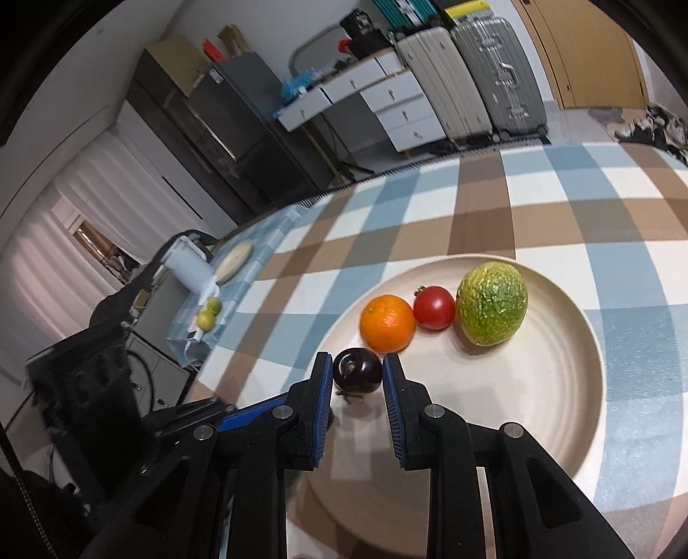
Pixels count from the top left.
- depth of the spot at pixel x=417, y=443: 6.7 centimetres.
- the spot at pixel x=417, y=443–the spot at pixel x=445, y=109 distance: 161.6 centimetres.
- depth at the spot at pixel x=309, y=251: 39.2 centimetres.
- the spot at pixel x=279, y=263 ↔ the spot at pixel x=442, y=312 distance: 32.0 centimetres.
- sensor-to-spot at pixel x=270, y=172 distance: 192.4 centimetres.
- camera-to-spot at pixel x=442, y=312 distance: 17.2 centimetres.
